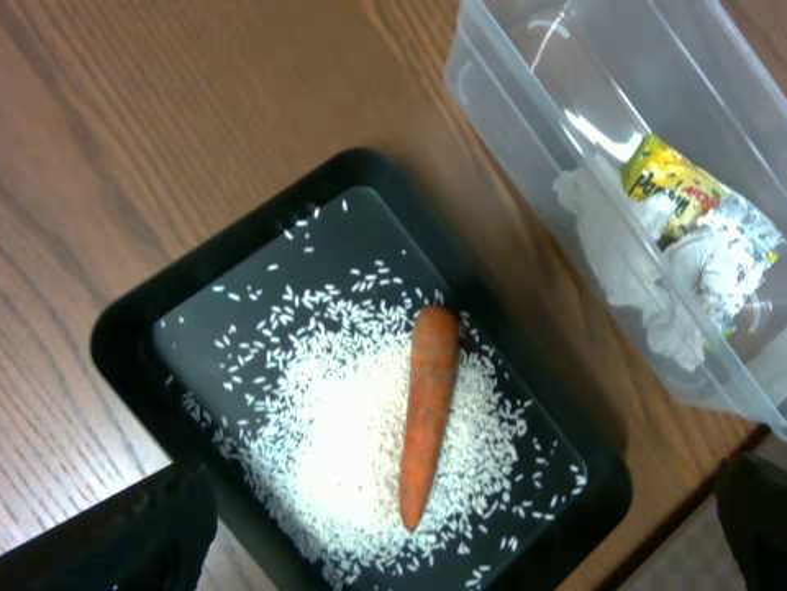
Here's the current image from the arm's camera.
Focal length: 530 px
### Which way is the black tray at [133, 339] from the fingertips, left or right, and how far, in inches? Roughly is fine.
7 left

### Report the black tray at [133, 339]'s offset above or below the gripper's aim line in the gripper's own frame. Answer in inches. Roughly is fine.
3 down

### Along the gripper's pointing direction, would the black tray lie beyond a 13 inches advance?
no

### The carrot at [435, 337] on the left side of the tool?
yes

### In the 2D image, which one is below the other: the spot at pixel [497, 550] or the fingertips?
the spot at pixel [497, 550]

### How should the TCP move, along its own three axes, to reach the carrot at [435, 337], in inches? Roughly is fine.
1 left, 3 down, 8 forward

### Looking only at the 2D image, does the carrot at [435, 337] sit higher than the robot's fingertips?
yes

